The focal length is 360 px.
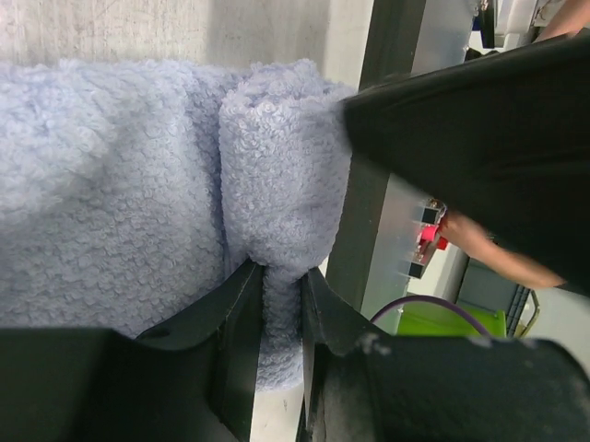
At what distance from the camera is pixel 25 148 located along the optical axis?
0.07m

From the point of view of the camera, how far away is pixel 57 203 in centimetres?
8.3

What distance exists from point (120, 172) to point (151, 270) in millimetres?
30

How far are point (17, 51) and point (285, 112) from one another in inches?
2.35

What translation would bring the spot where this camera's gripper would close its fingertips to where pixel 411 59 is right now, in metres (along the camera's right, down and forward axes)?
(0.117, -0.173, 0.189)

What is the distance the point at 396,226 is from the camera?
1.622 ft

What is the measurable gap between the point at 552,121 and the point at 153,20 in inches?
3.93

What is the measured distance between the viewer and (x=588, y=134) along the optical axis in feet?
0.24

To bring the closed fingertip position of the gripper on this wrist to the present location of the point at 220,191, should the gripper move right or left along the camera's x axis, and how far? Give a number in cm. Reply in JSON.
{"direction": "left", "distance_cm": 1.9}

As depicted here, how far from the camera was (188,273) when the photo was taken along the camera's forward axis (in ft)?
0.39

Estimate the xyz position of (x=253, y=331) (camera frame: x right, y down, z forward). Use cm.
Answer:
(-1.1, 3.0, 10.2)

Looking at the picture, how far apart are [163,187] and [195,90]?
30 millimetres

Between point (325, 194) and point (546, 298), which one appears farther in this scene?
point (546, 298)

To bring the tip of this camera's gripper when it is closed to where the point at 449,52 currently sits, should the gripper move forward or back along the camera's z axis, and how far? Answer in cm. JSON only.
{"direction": "forward", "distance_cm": 36.7}

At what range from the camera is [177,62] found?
10.3cm

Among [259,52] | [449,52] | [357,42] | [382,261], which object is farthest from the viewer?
[449,52]

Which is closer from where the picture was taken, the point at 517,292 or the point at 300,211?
the point at 300,211

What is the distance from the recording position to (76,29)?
0.08 metres

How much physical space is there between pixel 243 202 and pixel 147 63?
4.6cm

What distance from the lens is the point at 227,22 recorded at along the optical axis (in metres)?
0.12

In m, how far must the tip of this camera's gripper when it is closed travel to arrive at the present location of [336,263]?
0.15

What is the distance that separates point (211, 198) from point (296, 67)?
0.05 metres

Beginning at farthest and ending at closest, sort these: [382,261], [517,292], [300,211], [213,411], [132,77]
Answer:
[517,292] → [382,261] → [300,211] → [132,77] → [213,411]

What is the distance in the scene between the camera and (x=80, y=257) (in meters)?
0.09

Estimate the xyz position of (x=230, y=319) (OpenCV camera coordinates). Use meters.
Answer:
(-0.014, 0.022, 0.083)

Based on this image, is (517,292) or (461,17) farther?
(517,292)

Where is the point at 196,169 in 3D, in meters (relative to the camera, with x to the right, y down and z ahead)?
(-0.030, -0.017, 0.112)
